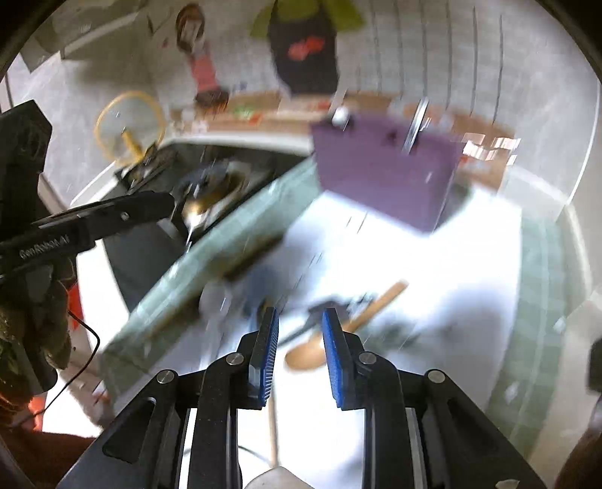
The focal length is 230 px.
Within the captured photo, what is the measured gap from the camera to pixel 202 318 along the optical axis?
23.9 cm

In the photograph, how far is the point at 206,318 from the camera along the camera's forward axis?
239 millimetres

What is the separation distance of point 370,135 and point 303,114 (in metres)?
0.238

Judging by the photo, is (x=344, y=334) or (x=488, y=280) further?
(x=488, y=280)

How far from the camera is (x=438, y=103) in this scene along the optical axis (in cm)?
26.1

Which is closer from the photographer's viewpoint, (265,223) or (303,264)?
(303,264)

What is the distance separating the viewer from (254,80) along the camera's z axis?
0.441 m

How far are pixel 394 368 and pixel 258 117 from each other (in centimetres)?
62.1

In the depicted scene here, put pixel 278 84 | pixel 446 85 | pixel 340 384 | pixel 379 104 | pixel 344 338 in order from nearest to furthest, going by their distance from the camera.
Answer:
pixel 340 384, pixel 344 338, pixel 446 85, pixel 379 104, pixel 278 84

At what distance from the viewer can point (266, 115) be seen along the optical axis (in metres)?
0.505

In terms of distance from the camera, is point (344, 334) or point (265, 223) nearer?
point (344, 334)

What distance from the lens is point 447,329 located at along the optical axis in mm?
183

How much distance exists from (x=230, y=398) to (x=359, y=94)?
460 millimetres

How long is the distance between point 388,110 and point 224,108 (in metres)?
0.496

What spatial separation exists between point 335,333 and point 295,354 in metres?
0.114

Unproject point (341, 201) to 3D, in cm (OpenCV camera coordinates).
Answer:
(5.9, -7.6, 31.6)

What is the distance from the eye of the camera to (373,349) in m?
0.189

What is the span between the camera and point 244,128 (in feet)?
1.877

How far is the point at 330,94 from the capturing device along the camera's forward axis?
374 mm

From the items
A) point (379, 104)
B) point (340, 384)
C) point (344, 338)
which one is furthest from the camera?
point (379, 104)

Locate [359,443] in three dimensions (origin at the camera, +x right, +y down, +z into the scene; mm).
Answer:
(49, 153, 138)

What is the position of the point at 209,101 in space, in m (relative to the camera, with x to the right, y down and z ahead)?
(-0.291, -0.501, 0.589)

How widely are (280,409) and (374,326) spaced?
0.114 meters
